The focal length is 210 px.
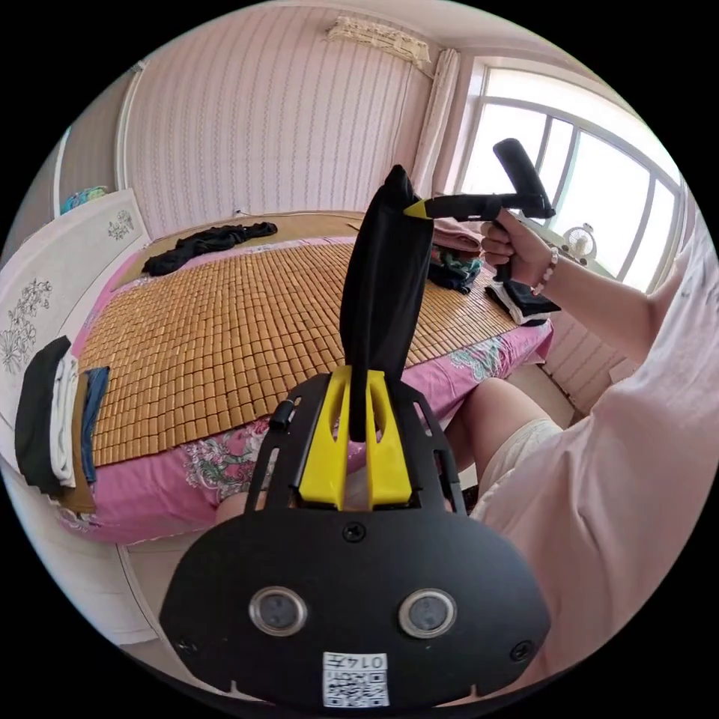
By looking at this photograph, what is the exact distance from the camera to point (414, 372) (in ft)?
2.288

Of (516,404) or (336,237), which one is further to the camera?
(336,237)

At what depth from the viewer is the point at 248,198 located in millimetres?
1868

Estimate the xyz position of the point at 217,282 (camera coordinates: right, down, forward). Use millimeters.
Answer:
(-768, -446, 914)

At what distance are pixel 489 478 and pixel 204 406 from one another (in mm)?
790

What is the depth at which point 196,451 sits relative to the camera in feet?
1.363

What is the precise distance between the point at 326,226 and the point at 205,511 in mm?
2258

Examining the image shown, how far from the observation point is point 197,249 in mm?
1124

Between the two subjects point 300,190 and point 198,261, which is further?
point 300,190

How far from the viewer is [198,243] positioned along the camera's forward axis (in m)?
1.132

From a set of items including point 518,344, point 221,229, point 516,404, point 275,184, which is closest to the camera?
point 516,404

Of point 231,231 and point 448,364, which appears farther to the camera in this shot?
point 231,231

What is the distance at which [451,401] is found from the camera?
0.719 metres

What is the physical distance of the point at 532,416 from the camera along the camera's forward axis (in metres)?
0.486

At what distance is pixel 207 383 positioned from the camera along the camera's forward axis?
0.540m

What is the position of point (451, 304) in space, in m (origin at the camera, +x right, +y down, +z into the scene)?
(0.492, -0.340, 1.064)

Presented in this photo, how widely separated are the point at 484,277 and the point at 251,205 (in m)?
2.763

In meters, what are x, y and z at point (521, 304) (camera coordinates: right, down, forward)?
(0.972, -0.379, 1.034)

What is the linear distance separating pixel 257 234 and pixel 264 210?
117.1 centimetres

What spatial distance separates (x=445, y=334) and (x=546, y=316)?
40.66 inches

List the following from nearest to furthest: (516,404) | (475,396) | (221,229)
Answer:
(516,404) < (475,396) < (221,229)

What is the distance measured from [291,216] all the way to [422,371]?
8.205 ft

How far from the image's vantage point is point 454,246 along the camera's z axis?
3.393 ft
